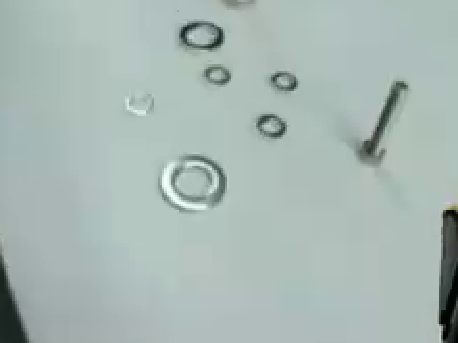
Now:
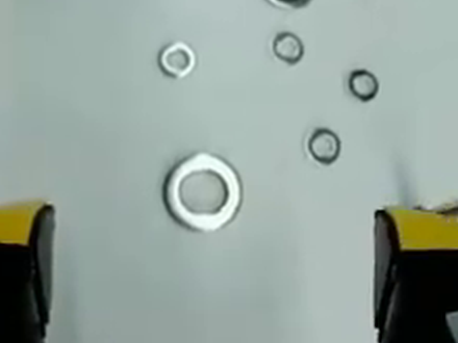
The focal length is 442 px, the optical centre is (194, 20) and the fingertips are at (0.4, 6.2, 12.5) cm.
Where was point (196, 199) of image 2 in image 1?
[190, 188]
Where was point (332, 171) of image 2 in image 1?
[284, 141]
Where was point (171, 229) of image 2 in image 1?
[177, 212]
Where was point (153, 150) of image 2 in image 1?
[143, 163]
